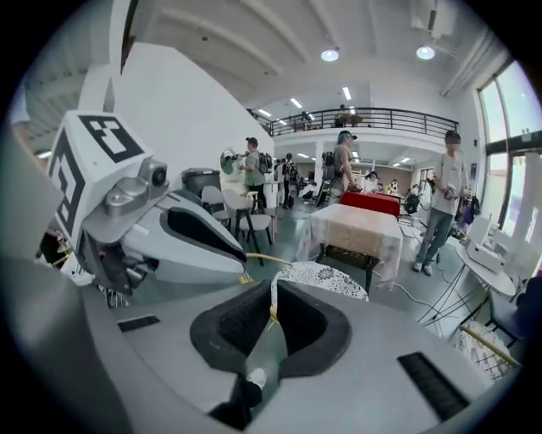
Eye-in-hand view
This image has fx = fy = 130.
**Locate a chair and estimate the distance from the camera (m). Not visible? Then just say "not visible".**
(327, 278), 0.6 metres

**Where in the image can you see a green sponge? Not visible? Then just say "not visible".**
not visible

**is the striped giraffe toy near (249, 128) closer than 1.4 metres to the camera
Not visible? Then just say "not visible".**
not visible

